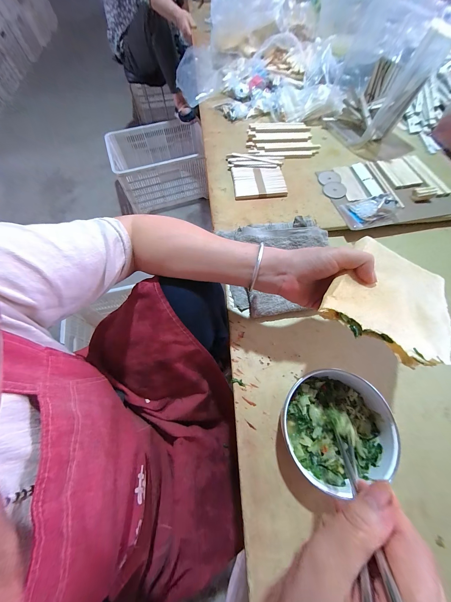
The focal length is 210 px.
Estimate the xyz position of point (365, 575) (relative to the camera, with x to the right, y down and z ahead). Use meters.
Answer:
(0.082, 0.161, 0.125)

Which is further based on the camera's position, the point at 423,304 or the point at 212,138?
the point at 212,138

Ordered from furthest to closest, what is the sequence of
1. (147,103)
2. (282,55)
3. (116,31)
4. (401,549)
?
(147,103)
(116,31)
(282,55)
(401,549)

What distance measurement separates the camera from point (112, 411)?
27.1cm

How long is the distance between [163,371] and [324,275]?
28.6 cm

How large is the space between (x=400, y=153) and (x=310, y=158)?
251 millimetres

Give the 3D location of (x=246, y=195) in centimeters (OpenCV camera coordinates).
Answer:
(4.9, -24.9, 50.3)

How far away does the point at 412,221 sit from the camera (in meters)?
0.467

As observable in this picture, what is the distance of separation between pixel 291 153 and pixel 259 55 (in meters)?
0.483

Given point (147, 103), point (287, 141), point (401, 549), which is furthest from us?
point (147, 103)

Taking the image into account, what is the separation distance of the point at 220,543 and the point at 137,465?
0.990 feet

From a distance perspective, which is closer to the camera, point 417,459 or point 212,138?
point 417,459

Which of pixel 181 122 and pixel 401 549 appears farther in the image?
pixel 181 122

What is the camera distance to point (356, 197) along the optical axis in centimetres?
50.4

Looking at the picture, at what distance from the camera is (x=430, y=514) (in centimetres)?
27.9

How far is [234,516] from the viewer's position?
466mm

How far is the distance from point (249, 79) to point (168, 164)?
72.1cm

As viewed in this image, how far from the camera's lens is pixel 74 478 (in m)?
0.197

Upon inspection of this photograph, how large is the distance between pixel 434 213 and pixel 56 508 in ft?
2.532

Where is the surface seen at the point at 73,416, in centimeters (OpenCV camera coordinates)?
(-15.2, 11.5, 21.2)

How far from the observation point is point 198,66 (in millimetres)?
746

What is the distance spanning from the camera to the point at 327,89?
616 millimetres

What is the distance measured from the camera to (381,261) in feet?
0.941
